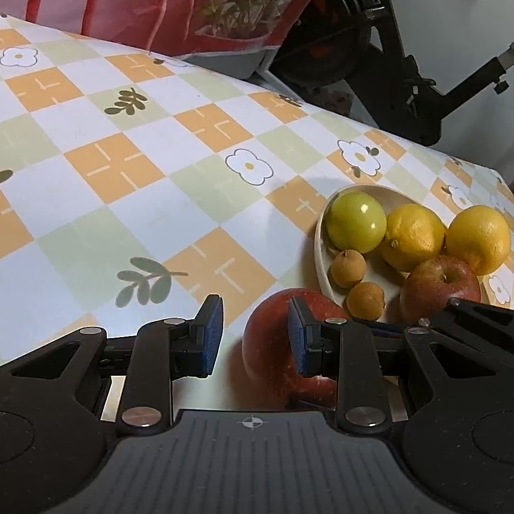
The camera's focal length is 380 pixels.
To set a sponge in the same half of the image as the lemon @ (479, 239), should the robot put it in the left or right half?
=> Right.
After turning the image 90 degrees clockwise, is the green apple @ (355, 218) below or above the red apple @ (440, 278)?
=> Above.
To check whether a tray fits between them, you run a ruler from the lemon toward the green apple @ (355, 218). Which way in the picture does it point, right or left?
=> Left.
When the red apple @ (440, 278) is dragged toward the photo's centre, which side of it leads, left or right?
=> Left.
